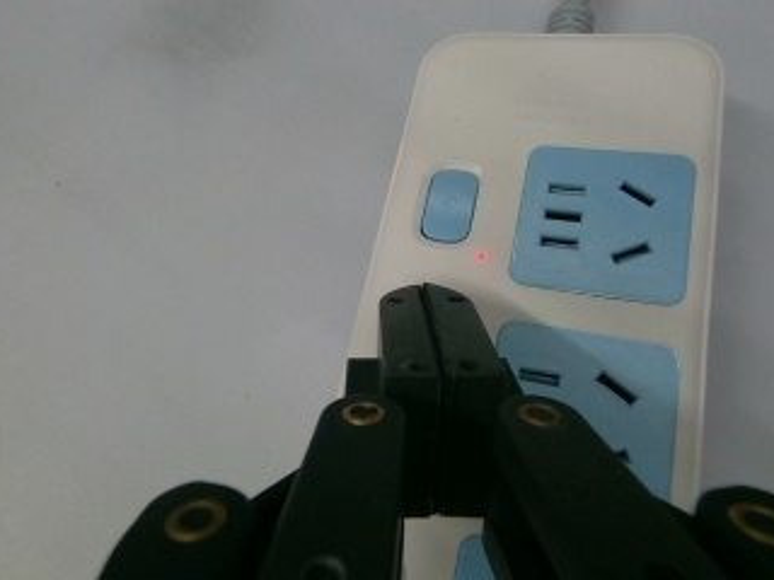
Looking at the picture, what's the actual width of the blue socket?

1.3 inches wide.

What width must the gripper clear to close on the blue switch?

Maybe 0.4 inches.

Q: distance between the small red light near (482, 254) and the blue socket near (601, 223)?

Around 1.0 inches.

